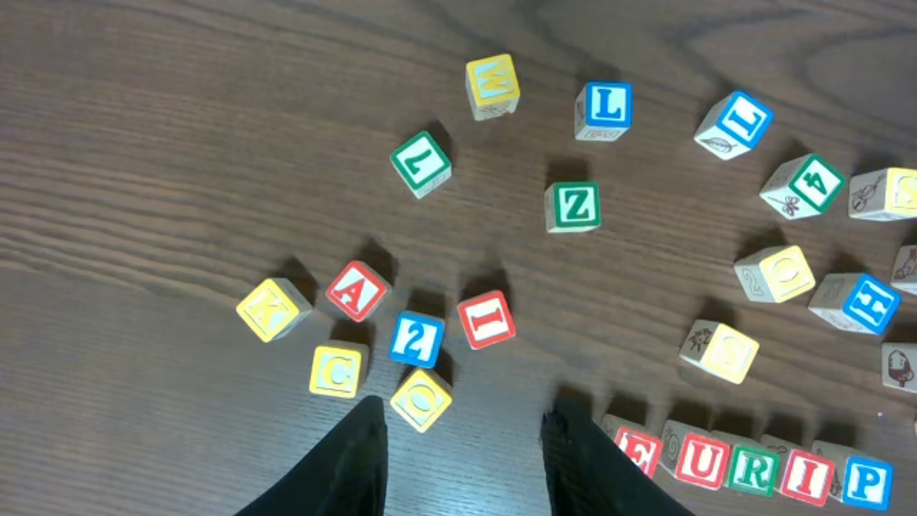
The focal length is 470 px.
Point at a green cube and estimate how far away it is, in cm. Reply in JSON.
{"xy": [570, 198], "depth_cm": 30.2}
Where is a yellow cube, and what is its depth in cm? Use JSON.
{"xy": [421, 400], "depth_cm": 29.5}
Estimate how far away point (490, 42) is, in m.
0.337
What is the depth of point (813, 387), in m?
0.328
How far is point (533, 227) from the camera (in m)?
0.331
